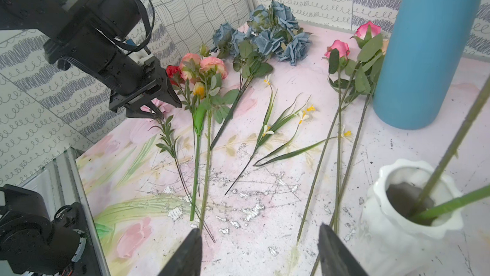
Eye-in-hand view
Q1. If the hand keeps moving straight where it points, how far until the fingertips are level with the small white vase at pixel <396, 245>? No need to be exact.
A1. 36 mm

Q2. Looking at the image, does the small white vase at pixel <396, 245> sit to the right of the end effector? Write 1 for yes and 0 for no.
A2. 1

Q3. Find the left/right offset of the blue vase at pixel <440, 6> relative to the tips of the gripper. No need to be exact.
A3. right by 197 mm

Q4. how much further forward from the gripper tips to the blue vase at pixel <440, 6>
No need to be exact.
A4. 195 mm

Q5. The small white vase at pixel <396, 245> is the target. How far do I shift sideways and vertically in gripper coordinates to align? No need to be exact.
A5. right by 99 mm; down by 57 mm

